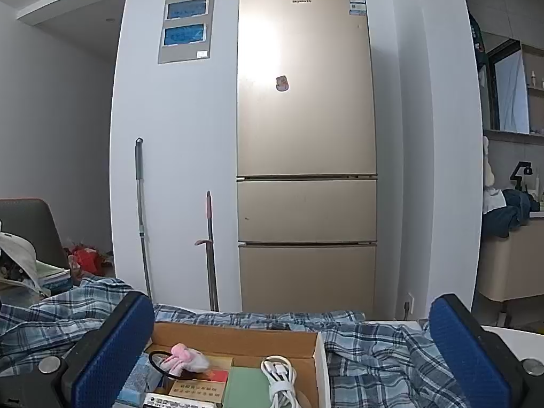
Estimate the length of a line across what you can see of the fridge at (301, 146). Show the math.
Physical size ≈ 51.0 cm
Edges: (237, 146), (375, 148)
Apparent size = √((375 - 237)² + (148 - 146)²) = 138 px
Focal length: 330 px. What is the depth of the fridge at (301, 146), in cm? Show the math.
Depth = focal length × physical size / apparent size = 330 × 51.0 / 138 = 122.0 cm
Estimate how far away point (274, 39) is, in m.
1.17
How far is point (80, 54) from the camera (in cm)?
280.5
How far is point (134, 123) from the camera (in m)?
1.75
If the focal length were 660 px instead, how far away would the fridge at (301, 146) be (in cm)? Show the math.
Depth = focal length × physical size / apparent size = 660 × 51.0 / 138 = 243.9 cm
